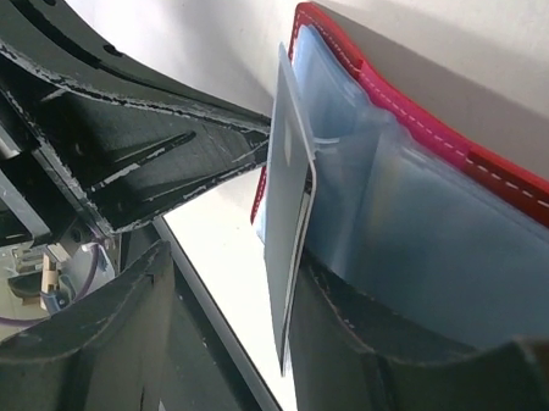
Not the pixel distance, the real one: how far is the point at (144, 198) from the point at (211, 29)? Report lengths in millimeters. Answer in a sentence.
In the real scene, the point at (144, 198) and the point at (211, 29) are separated by 94 mm, point to point.
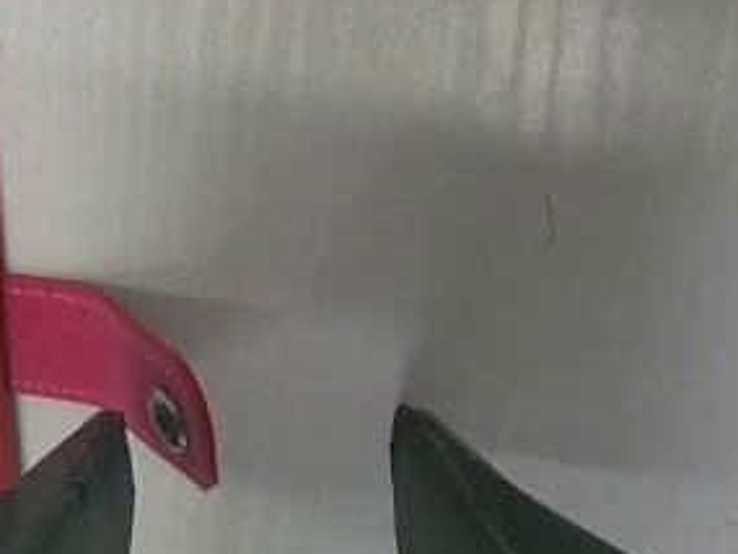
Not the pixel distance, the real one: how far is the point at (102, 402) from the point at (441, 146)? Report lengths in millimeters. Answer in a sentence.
In the real scene, the point at (102, 402) and the point at (441, 146) are separated by 70 mm, point to point.
